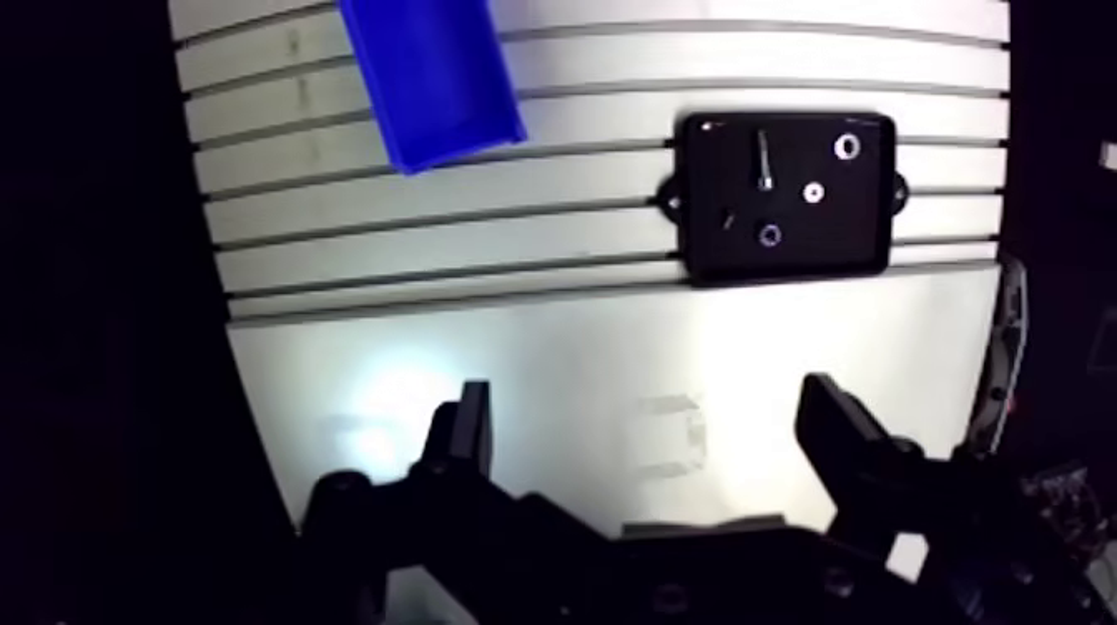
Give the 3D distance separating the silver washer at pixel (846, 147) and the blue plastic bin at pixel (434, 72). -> around 36.4 cm
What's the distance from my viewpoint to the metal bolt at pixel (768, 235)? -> around 53.7 cm
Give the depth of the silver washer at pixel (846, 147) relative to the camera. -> around 50.5 cm
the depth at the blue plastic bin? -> around 49.6 cm
